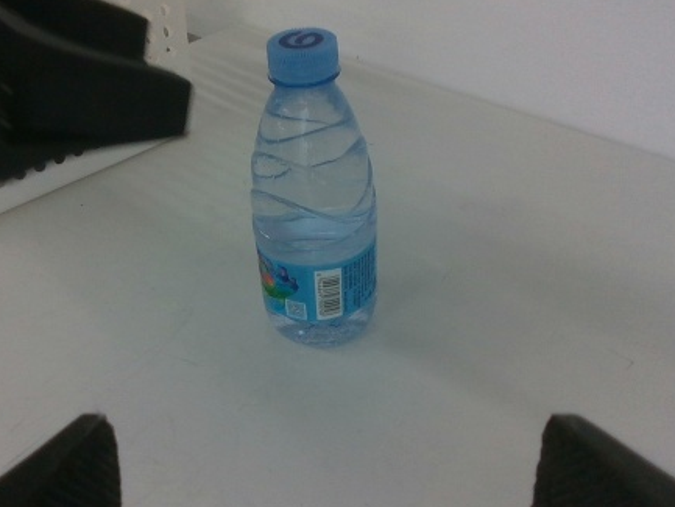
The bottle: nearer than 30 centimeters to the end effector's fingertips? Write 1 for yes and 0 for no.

1

